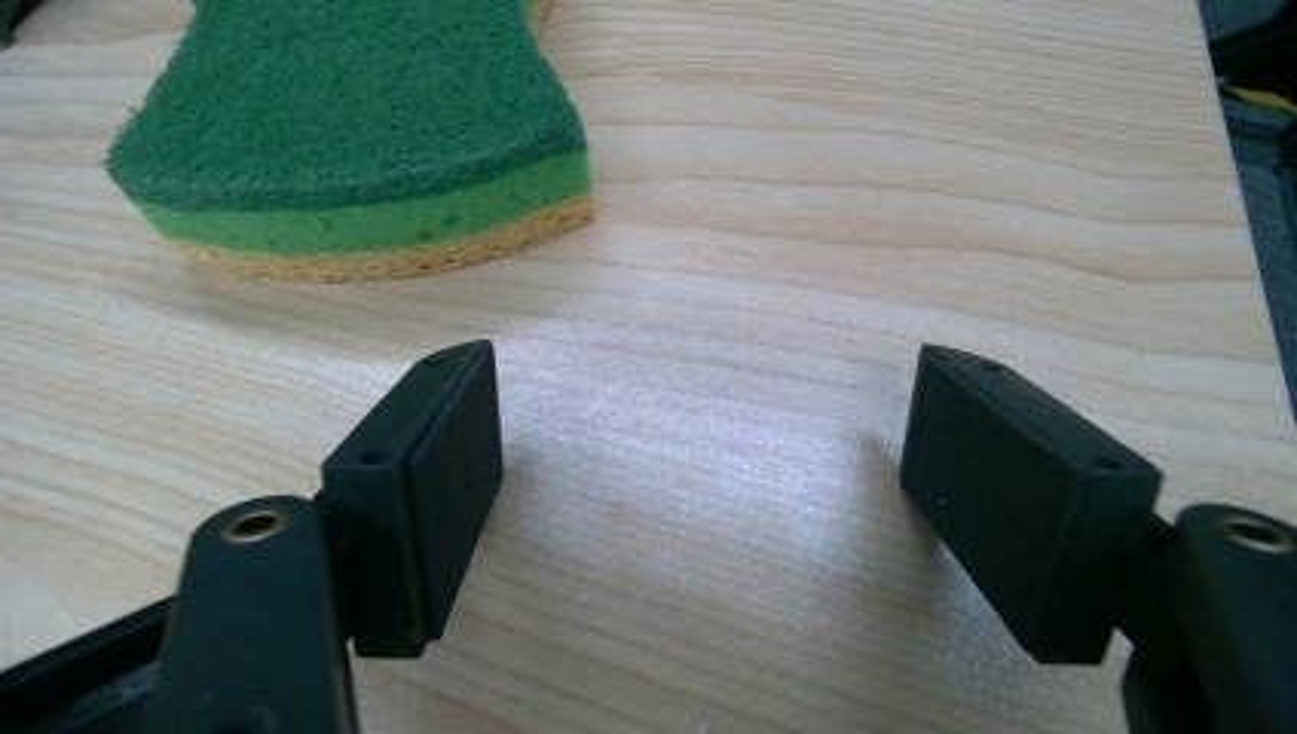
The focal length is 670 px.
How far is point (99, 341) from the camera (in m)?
0.12
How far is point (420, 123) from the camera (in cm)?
10.6
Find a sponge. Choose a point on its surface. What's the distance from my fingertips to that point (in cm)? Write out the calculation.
Where the fingertips would meet: pixel (699, 417), depth ≈ 11.2 cm
Sponge: pixel (359, 123), depth ≈ 10.6 cm
Ahead = object depth - fingertip depth = 10.6 - 11.2 = -0.6 cm
Right of the fingertips ≈ -5.5 cm
Down from the fingertips ≈ -4.8 cm
Distance = √(ahead² + right² + down²) = √((-0.6)² + (-5.5)² + (-4.8)²) = 7.3 cm
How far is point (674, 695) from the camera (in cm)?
9.3
